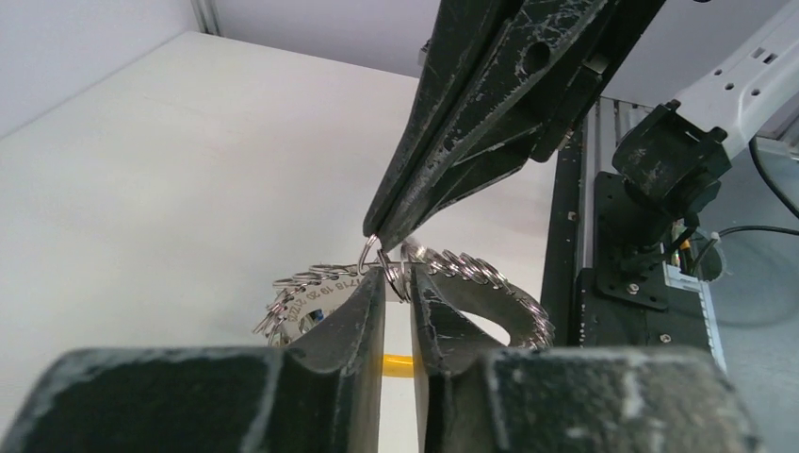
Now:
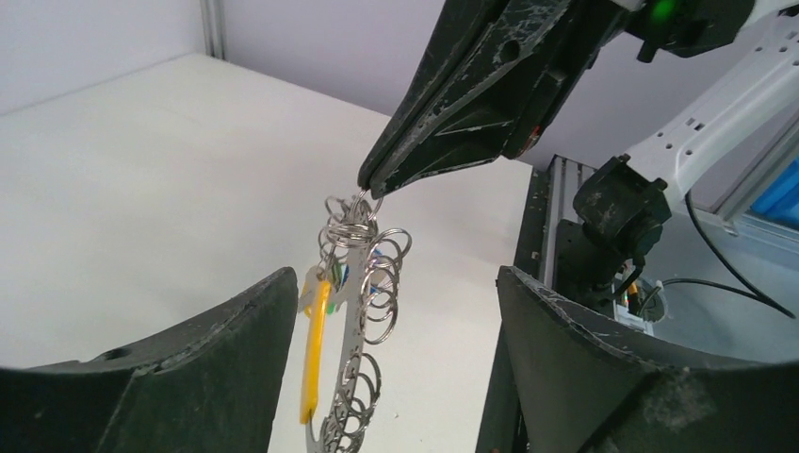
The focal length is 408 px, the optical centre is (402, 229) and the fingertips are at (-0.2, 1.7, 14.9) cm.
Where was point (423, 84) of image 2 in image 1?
[427, 110]
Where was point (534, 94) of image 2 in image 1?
[568, 93]
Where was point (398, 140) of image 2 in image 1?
[404, 185]
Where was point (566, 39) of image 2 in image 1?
[610, 23]
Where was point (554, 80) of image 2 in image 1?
[593, 73]
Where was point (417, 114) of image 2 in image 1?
[425, 150]
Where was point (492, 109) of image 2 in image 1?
[516, 113]
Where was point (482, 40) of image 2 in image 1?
[498, 44]
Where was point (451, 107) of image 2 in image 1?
[466, 138]
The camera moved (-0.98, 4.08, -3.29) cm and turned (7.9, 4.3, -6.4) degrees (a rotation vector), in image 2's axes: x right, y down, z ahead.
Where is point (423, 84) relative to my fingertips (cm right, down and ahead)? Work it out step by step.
In image 1: (427, 110)
Lens distortion: small
With the camera's turn undone = (427, 110) rotated by (-7.9, -4.3, 6.4) degrees = (406, 171)
Disparity in y = 171 - 84 = 87 px
Pixels from centre = 171 - 229 = -58 px
Depth = (focal length * move down - pixels from centre * move ahead) / disparity = (408 * 4.08 - (-58) * (-3.29)) / 87 = (1664.64 - 190.82) / 87 = 1473.82 / 87 = 16.9 cm
Right of the camera = (x - centre x) * depth / focal length = (423 - 402) * 16.9 / 408 = 0.9 cm
Down from the camera = (y - centre y) * depth / focal length = (84 - 229) * 16.9 / 408 = -6.0 cm
From the fingertips = (right, down, depth) - fingertips = (0.9, -6.0, 16.9) - (-0.2, 1.7, 14.9) = (1.1, -7.7, 2.0) cm
If I closed now, would that point be between the fingertips? no
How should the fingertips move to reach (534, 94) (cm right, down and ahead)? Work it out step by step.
In image 1: (568, 93)
Lens distortion: small
With the camera's turn undone = (568, 93) rotated by (-7.9, -4.3, 6.4) degrees = (539, 172)
Disparity in y = 172 - 94 = 78 px
Pixels from centre = 172 - 229 = -57 px
Depth = (focal length * move down - pixels from centre * move ahead) / disparity = (408 * 4.08 - (-57) * (-3.29)) / 78 = (1664.64 - 187.53) / 78 = 1477.11 / 78 = 18.9 cm
Right of the camera = (x - centre x) * depth / focal length = (534 - 402) * 18.9 / 408 = 6.1 cm
Down from the camera = (y - centre y) * depth / focal length = (94 - 229) * 18.9 / 408 = -6.3 cm
From the fingertips = (right, down, depth) - fingertips = (6.1, -6.3, 18.9) - (-0.2, 1.7, 14.9) = (6.3, -8.0, 4.0) cm
If I closed now, would that point be between the fingertips? no
